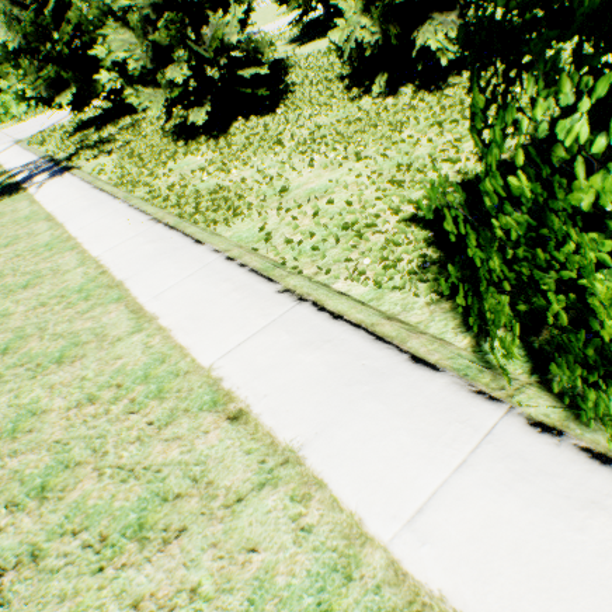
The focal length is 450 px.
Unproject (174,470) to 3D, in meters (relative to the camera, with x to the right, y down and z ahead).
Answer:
(-0.94, 1.18, 3.22)

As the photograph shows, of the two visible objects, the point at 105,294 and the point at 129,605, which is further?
the point at 105,294

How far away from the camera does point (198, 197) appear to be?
8005 millimetres

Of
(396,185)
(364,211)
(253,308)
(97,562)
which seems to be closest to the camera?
(97,562)

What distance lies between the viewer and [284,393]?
3520 mm

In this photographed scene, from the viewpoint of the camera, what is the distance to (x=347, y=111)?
31.6 feet

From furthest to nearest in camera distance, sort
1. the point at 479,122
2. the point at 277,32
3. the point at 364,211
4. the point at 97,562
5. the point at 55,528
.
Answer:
the point at 277,32
the point at 364,211
the point at 55,528
the point at 97,562
the point at 479,122

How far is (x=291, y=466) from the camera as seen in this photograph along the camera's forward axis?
9.73ft

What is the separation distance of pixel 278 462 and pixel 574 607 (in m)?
1.75

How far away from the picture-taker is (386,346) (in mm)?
3608

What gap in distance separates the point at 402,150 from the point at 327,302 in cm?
393

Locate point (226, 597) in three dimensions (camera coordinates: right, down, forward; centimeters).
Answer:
(-43, 158, 243)

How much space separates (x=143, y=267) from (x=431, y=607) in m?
5.31

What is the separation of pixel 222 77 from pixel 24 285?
6.80 meters

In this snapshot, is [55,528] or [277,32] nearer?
[55,528]

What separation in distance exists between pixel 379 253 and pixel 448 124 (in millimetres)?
3824

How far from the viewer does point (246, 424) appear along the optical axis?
11.1 ft

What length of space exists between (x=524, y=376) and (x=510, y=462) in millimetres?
764

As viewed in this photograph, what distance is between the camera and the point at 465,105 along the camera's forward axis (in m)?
7.69

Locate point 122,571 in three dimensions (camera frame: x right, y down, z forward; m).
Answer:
(-1.11, 1.61, 2.73)

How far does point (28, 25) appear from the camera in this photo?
1495 cm

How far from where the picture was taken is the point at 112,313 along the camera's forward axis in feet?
17.6

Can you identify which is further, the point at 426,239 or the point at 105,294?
the point at 105,294
